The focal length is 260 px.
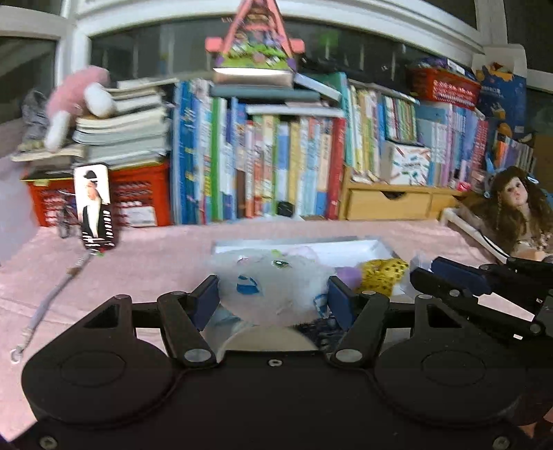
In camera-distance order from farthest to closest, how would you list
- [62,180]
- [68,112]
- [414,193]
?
[414,193]
[62,180]
[68,112]

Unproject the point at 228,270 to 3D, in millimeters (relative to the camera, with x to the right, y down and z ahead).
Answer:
(-26, 29, 139)

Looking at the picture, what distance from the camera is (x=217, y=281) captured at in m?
0.135

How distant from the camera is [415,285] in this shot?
0.558 feet

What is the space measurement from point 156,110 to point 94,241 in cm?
27.3

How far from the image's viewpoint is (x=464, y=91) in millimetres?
512

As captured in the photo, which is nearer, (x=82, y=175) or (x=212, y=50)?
(x=82, y=175)

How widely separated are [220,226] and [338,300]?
431 mm

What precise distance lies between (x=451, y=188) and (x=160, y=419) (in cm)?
76.4

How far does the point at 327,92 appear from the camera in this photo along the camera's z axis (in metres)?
0.483

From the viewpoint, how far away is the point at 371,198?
1.817 ft

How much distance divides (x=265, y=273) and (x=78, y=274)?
389 millimetres

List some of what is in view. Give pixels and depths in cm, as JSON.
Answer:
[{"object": "table", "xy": [156, 256], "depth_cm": 41.1}, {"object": "tray", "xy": [346, 243], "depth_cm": 44.5}]

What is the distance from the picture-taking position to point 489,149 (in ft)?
1.839

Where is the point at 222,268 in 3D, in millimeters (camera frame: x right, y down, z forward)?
(-29, 28, 140)

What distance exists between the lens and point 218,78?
1.476ft

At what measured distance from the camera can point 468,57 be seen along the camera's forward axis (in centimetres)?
56.7

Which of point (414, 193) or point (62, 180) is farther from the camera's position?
point (414, 193)
